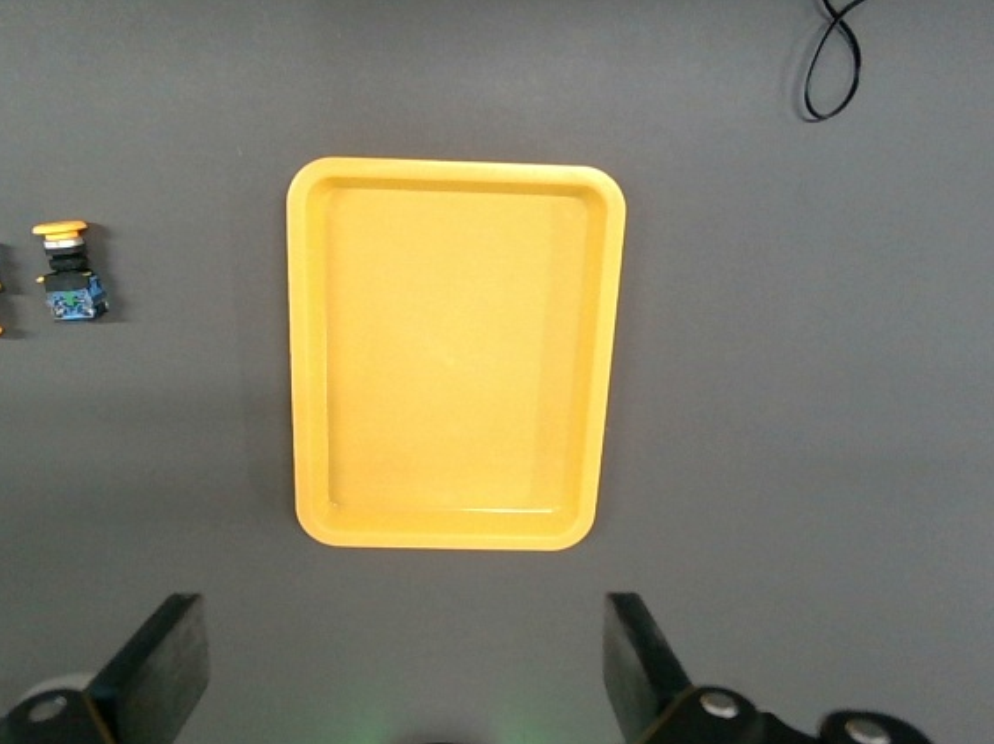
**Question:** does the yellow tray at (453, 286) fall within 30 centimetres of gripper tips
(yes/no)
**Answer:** no

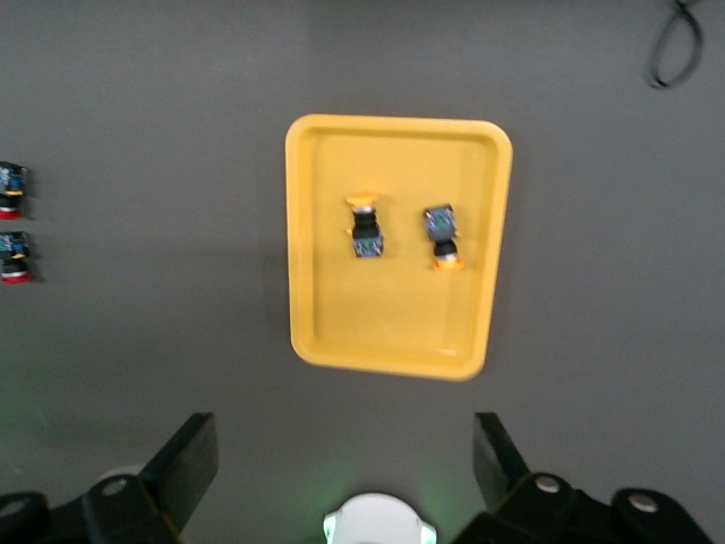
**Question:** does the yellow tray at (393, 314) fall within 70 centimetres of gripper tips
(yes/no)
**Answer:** yes

